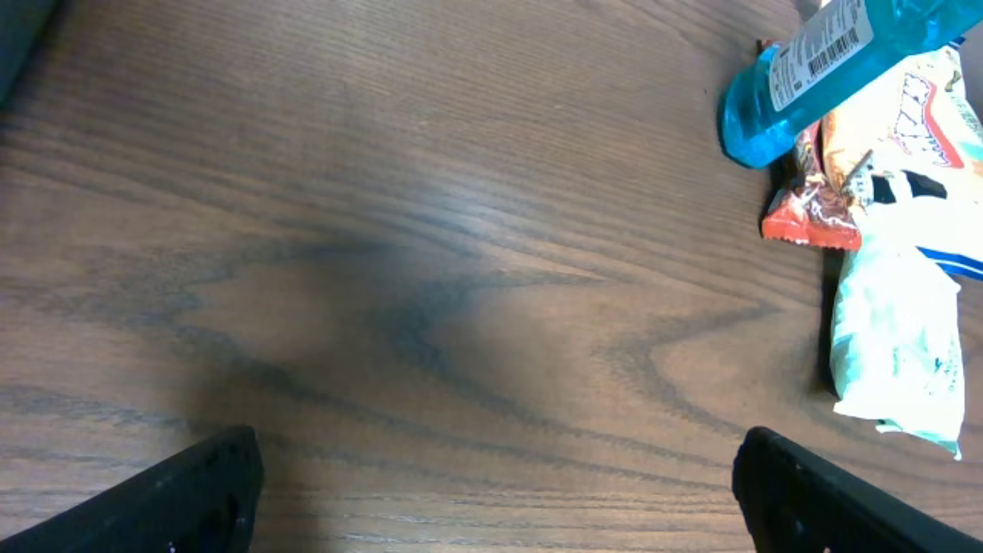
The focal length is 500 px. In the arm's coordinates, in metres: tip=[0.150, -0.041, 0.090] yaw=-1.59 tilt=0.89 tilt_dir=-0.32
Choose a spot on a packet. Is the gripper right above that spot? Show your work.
Packet: at (902, 132)
Where the gripper would land: (394, 462)
Gap right in the image: about 0.319 m
Gap up in the image: about 0.215 m
Image right, in the arm's axes = (cos(yaw), sin(yaw)) = (cos(-1.59), sin(-1.59)) = (-0.019, -1.000)
Image up, in the arm's axes = (-sin(yaw), cos(yaw)) = (1.000, -0.019)
Move = gap right * image right + gap up * image up = 0.319 * (-0.019, -1.000) + 0.215 * (1.000, -0.019) = (0.209, -0.323) m
Target = tip + move = (0.150, -0.041) + (0.209, -0.323) = (0.359, -0.364) m
Distance to move = sqrt(0.209^2 + (-0.323)^2) = 0.385 m
Lined up (within 0.02 m)? 0.385 >= 0.02, so no
